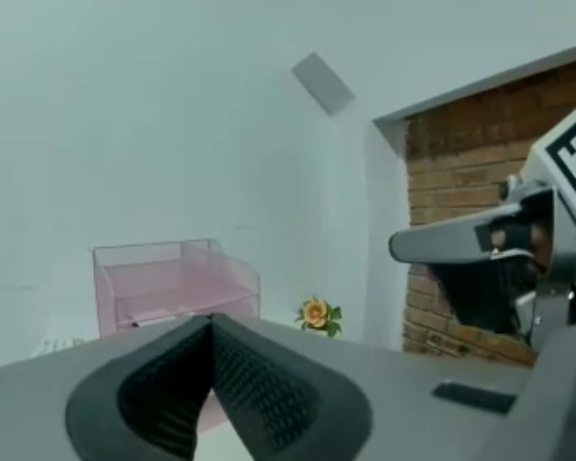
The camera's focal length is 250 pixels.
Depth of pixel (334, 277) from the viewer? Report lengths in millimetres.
About 977 millimetres
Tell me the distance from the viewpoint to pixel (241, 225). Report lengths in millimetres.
About 770 millimetres
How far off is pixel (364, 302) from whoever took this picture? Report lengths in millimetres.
About 869 millimetres
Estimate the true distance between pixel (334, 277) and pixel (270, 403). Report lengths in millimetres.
About 924 millimetres
